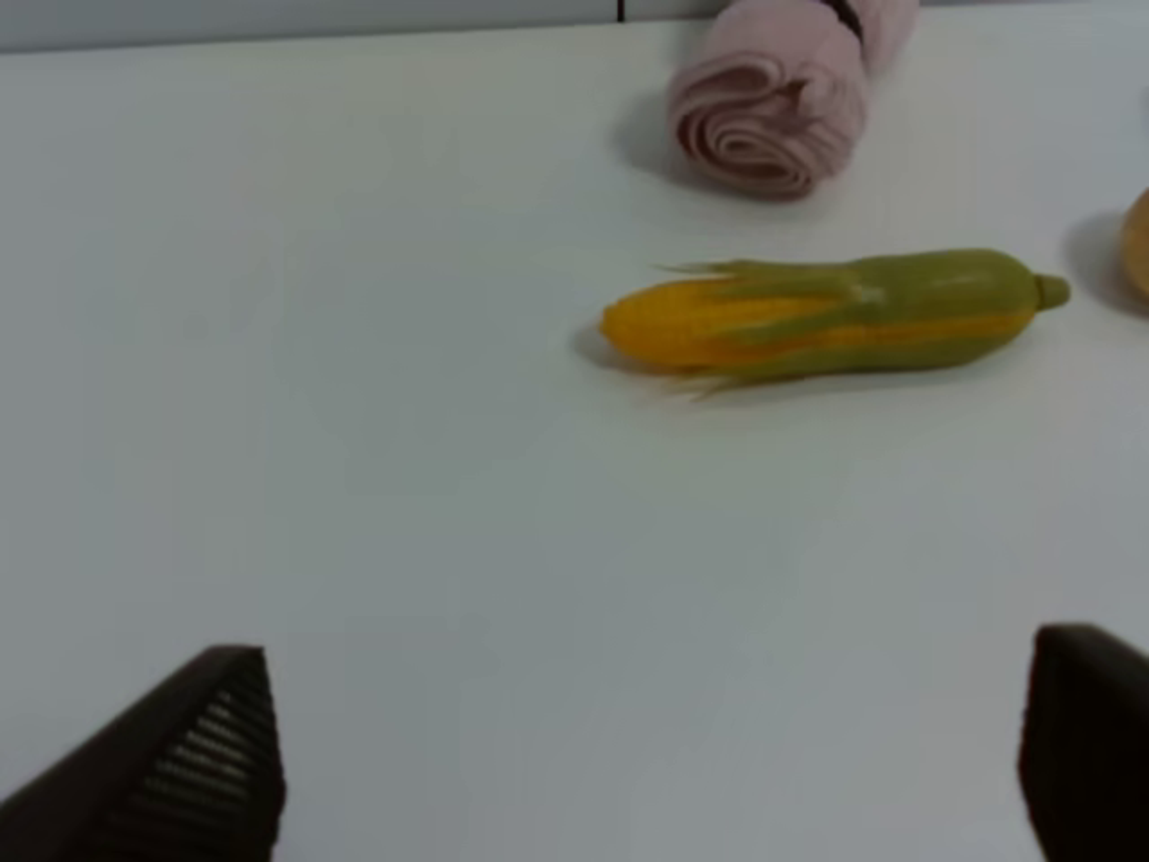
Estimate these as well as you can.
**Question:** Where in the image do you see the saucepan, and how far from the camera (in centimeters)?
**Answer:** I'd need a view that shows the saucepan, and this one doesn't.

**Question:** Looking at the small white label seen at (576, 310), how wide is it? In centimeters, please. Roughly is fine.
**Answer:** I can't tell, because I don't see any small white label.

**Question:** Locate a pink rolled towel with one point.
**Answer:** (772, 108)

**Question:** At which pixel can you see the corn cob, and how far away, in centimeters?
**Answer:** (833, 315), 44 centimetres

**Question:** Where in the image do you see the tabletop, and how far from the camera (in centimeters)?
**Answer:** (361, 467), 43 centimetres

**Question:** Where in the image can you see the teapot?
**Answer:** No teapot in view, so I can't say.

